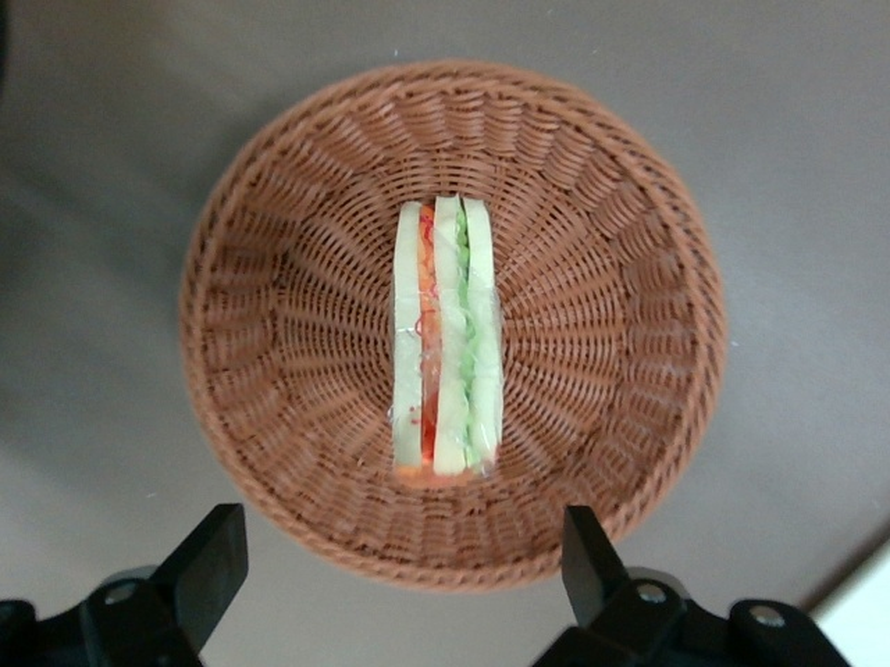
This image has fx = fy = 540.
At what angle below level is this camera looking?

77°

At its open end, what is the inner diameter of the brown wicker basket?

10.8 inches

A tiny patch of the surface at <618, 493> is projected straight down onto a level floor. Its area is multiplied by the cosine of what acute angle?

68°

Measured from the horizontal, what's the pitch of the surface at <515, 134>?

62°

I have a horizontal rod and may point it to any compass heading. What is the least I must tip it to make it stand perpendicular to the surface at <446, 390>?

50°

